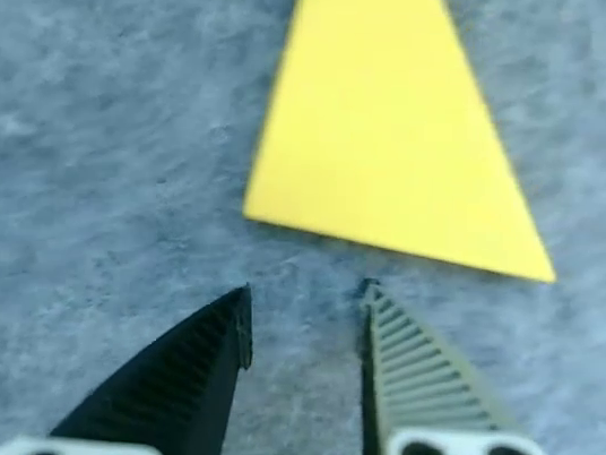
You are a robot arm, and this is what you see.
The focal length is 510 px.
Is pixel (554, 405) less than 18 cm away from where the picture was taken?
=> Yes
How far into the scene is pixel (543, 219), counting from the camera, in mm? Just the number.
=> 93
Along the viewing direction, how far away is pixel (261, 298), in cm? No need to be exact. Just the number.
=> 10
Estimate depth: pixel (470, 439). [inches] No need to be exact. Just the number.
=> 3
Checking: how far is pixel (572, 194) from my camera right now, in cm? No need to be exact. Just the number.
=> 9
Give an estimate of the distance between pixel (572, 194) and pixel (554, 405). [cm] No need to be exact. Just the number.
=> 6
